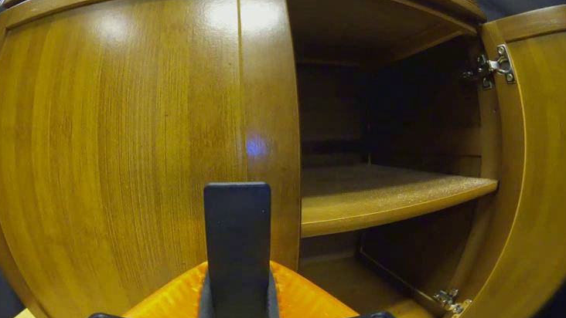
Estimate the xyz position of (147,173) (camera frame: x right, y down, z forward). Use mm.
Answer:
(-78, 11, 128)

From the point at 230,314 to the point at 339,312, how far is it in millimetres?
61

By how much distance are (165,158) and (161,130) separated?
1.9 centimetres

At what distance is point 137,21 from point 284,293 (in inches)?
7.69

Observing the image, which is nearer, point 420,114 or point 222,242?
point 222,242

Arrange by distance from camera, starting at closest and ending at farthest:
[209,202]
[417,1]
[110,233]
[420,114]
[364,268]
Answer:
1. [209,202]
2. [110,233]
3. [417,1]
4. [420,114]
5. [364,268]

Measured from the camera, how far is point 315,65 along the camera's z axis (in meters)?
0.462

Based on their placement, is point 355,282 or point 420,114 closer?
point 420,114

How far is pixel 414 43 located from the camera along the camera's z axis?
0.291 m

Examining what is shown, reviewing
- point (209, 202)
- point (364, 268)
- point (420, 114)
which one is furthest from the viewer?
point (364, 268)

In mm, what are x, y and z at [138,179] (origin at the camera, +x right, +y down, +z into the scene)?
(-84, 15, 127)

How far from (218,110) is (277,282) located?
0.363ft

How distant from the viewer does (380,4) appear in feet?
0.606

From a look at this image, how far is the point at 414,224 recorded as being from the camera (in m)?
0.398

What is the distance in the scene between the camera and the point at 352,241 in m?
0.592

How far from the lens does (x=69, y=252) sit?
0.115 m

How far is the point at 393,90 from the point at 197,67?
15.61 inches

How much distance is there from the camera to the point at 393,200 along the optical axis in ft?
0.700

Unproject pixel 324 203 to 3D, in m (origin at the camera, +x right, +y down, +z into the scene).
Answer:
(0.038, 0.045, 0.217)

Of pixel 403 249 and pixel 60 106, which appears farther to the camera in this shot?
pixel 403 249

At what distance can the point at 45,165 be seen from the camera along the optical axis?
0.351 ft

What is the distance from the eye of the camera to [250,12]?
13.1 cm

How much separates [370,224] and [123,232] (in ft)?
0.586
